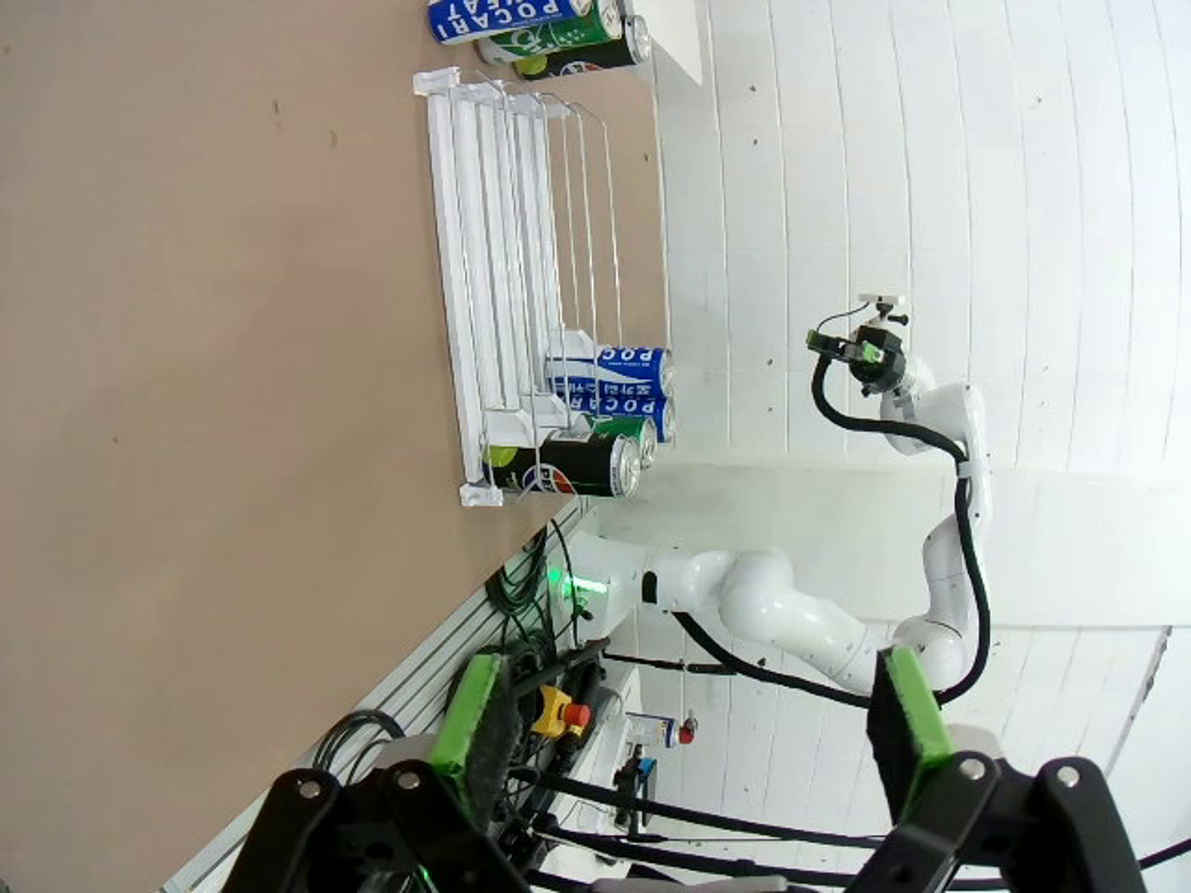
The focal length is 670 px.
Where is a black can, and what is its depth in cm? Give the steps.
Pixel: (588, 464)
Opposite edges: (486, 464), (639, 464)
Size in the image = 639 − 486 = 153 px
Physical size ≈ 13.5 cm
Distance = focal length × physical size ÷ size in the image = 670 × 13.5 ÷ 153 = 59.1 cm
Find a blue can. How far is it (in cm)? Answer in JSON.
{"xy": [449, 28], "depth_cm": 48.9}
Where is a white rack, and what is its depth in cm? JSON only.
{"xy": [490, 125], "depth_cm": 58.2}
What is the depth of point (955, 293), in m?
1.738
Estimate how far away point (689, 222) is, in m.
2.020
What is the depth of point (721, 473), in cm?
214.9
